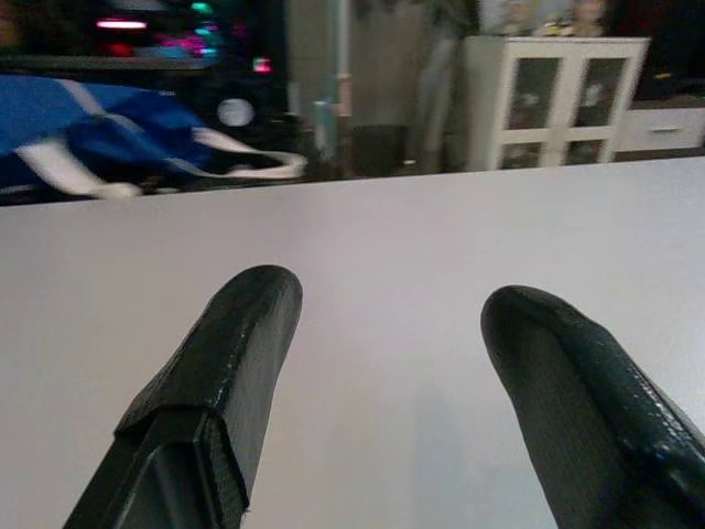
[request] The point at column 137, row 164 — depth?
(a) 32.5 centimetres
(b) 64.1 centimetres
(c) 45.6 centimetres
[reply] (b) 64.1 centimetres
[request] Let me know the depth of the point at column 214, row 370.
(a) 6.4 centimetres
(b) 3.4 centimetres
[reply] (a) 6.4 centimetres
[request] If I'm looking through this camera, how far away is the point at column 232, row 380?
(a) 4.3 centimetres
(b) 9.5 centimetres
(c) 6.4 centimetres
(d) 14.2 centimetres
[reply] (c) 6.4 centimetres
